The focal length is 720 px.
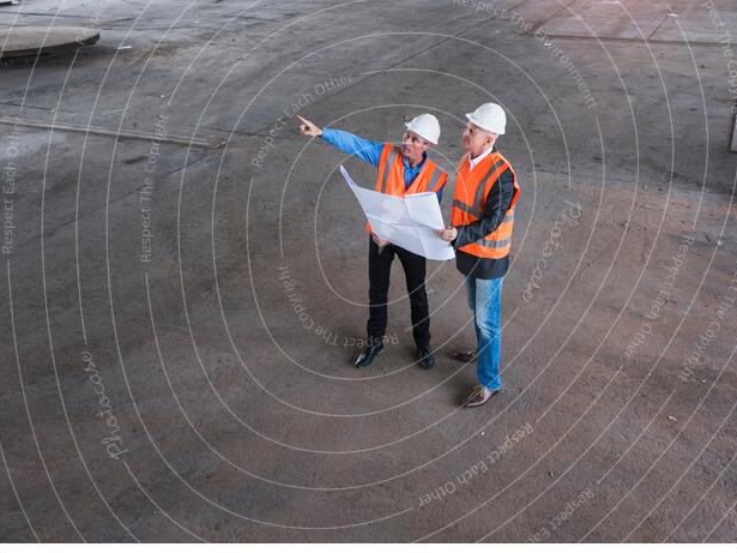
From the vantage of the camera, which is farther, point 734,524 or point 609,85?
point 609,85

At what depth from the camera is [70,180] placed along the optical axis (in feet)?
31.7

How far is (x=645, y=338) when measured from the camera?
5912 millimetres

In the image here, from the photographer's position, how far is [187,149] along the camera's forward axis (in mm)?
10658

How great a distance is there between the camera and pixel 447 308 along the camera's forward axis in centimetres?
654

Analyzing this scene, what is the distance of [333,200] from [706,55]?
421 inches

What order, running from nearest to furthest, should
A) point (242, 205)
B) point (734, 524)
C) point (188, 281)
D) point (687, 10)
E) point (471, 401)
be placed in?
point (734, 524), point (471, 401), point (188, 281), point (242, 205), point (687, 10)

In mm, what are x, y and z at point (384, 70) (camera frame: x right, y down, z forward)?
(326, -4295, 14770)

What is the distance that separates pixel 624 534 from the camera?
415 centimetres

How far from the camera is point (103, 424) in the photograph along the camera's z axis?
5.26m

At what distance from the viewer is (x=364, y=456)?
4.83 m

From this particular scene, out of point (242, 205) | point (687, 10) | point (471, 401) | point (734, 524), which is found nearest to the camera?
point (734, 524)

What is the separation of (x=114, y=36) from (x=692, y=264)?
17036mm

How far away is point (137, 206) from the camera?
8.80 m

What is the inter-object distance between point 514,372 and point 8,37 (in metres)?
17.5

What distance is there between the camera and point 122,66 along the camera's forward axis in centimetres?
1580

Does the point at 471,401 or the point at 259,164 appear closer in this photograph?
the point at 471,401

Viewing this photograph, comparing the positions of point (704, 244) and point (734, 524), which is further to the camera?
point (704, 244)

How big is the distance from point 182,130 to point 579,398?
27.6 feet

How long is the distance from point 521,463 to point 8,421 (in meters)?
3.66

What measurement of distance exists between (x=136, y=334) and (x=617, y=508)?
4153 millimetres

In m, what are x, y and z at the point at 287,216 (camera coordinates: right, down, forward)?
(-0.96, -0.71, 8.43)

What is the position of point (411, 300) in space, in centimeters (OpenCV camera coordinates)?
(34, 18, 555)
